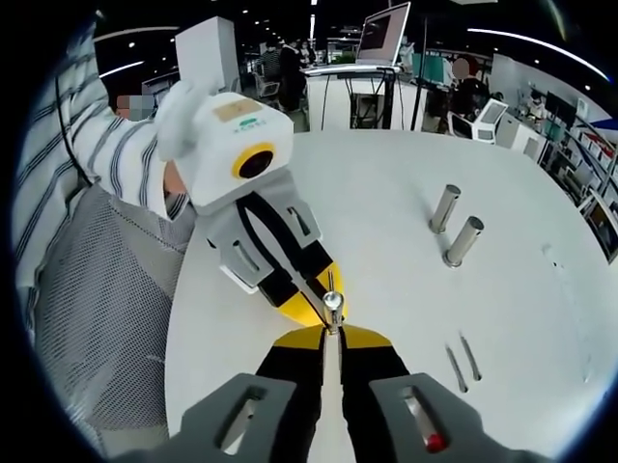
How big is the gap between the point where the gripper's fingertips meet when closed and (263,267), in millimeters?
60

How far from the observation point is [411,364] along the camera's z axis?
0.14 metres

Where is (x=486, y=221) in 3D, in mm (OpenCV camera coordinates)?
(263, -23, 246)

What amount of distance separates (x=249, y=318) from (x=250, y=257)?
7.8cm

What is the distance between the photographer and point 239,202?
0.452 feet

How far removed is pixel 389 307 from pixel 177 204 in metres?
0.23

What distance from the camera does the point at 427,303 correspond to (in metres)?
0.17

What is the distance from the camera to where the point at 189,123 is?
0.08 m

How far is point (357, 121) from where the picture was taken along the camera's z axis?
6.865 feet

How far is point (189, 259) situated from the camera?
0.22 meters

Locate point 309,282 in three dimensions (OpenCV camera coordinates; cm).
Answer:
(-0.8, 3.5, 15.0)

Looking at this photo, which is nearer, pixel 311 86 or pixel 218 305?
pixel 218 305

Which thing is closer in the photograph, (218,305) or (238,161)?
(238,161)

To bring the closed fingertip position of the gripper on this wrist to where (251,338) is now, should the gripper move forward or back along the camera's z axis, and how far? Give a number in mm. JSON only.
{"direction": "forward", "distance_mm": 36}

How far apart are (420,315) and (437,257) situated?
79 millimetres

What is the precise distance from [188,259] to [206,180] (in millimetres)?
181

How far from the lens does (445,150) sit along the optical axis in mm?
404

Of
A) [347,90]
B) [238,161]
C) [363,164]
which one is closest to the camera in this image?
[238,161]

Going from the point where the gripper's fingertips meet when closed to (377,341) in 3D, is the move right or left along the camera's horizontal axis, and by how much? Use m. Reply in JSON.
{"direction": "right", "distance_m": 0.022}

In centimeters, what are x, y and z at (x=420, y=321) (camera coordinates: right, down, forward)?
(9.4, 8.1, 16.4)

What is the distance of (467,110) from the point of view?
47.01 inches

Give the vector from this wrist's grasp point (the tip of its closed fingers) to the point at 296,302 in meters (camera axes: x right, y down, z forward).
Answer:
(-0.021, -0.014, 0.014)

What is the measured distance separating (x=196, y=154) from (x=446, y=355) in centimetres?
23.9

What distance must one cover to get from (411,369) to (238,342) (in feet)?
0.51

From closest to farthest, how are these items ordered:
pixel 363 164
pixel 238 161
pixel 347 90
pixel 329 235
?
pixel 238 161 → pixel 329 235 → pixel 363 164 → pixel 347 90

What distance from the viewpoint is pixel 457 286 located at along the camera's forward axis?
182 millimetres
